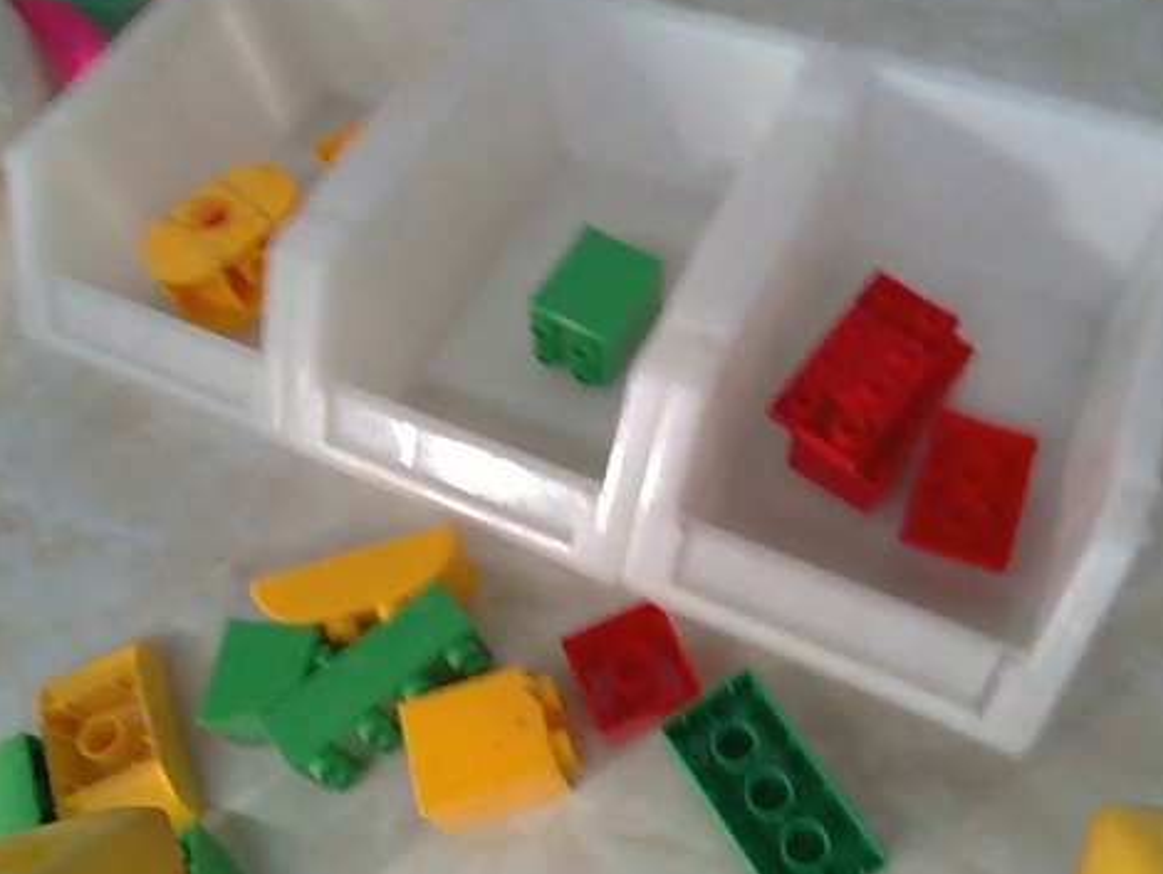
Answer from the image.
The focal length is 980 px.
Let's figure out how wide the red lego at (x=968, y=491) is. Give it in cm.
3.2 centimetres

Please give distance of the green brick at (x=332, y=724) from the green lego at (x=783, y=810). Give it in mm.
126 millimetres

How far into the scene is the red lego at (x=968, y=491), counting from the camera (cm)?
29.5 centimetres

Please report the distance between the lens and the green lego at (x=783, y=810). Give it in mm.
259 millimetres

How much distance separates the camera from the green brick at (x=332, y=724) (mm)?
272 millimetres

